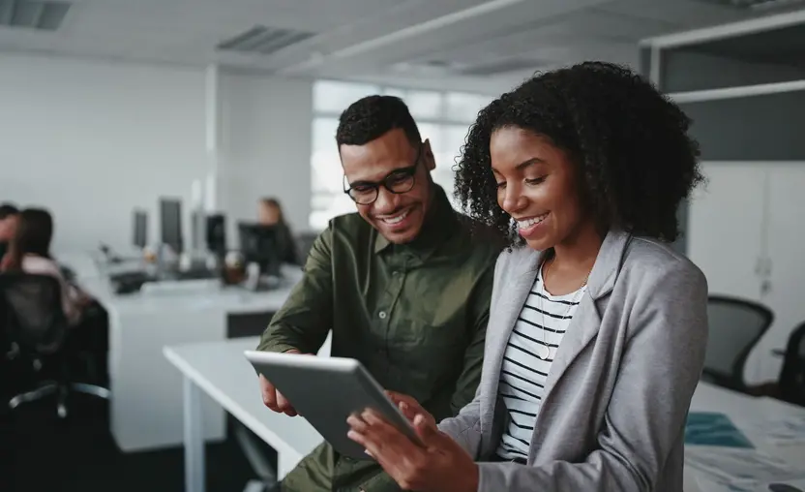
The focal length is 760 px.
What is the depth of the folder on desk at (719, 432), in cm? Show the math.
Edge pixels: (684, 440), (753, 444)
Actual span ≈ 20.1 cm
Span in the image = √((753 − 684)² + (444 − 440)²) = 69 px
Distance = focal length × actual span ÷ span in the image = 760 × 20.1 ÷ 69 = 221.4 cm
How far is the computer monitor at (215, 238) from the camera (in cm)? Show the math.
Edge pixels: (216, 213), (217, 255)
Actual span ≈ 33.3 cm
Span in the image = √((217 − 216)² + (255 − 213)²) = 42 px
Distance = focal length × actual span ÷ span in the image = 760 × 33.3 ÷ 42 = 602.6 cm
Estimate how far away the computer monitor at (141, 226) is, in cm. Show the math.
Edge pixels: (140, 209), (139, 248)
Actual span ≈ 36.3 cm
Span in the image = √((140 − 139)² + (248 − 209)²) = 39 px
Distance = focal length × actual span ÷ span in the image = 760 × 36.3 ÷ 39 = 707.4 cm
